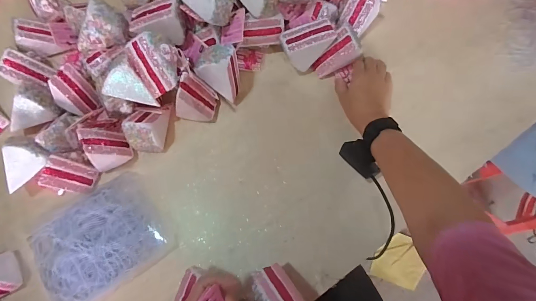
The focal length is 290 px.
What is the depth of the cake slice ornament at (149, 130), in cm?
52.3
